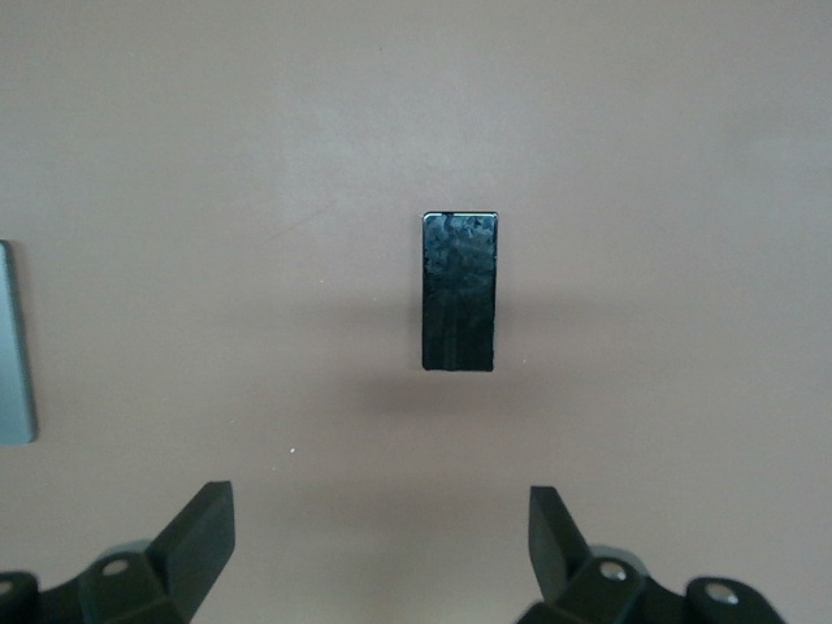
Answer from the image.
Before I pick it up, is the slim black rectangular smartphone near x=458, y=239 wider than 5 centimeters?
Yes
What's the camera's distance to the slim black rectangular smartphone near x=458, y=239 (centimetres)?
48.1 centimeters
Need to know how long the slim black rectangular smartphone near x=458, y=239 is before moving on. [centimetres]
15.3 centimeters
